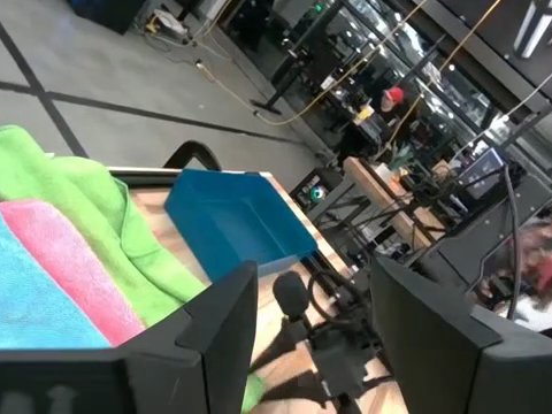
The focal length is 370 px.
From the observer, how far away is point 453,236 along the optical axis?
1.480 feet

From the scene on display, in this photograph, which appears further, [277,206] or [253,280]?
[277,206]

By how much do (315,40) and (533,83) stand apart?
2.465m

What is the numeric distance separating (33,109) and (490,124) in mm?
4046

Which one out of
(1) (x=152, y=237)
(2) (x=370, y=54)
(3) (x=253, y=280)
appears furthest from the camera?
(2) (x=370, y=54)

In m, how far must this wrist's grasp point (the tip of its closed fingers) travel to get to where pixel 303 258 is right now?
0.671

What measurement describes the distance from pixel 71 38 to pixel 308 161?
302.0 cm

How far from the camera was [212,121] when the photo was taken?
358.1cm

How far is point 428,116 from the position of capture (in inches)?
162.85

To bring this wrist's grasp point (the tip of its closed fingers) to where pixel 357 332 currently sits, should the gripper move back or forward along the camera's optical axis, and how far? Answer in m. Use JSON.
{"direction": "forward", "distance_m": 0.303}

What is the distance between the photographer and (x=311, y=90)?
484.6 centimetres

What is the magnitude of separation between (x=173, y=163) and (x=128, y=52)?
309.3 cm

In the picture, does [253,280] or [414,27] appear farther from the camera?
[414,27]

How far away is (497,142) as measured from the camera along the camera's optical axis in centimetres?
386.5

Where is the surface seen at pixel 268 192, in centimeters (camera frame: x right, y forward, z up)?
(-1.5, 77.1, 2.9)

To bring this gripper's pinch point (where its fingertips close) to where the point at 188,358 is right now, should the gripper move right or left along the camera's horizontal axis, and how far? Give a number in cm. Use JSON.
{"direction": "left", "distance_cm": 2.4}

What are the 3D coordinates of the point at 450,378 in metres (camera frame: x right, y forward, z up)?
(0.031, 0.065, -0.031)

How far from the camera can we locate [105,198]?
1.492ft

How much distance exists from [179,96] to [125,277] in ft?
10.932

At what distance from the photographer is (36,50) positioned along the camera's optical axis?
2.312 metres

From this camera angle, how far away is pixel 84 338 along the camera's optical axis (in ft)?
1.063

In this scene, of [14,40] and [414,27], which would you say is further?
[414,27]

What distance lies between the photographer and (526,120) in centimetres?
373.8

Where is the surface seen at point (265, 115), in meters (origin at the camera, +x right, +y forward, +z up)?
(-0.143, 4.946, 1.208)

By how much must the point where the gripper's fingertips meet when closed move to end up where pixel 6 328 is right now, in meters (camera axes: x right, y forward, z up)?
(-0.230, 0.190, -0.078)

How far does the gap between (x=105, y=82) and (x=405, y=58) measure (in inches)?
127.06

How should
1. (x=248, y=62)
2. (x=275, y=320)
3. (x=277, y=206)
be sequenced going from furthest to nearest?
(x=248, y=62) > (x=277, y=206) > (x=275, y=320)
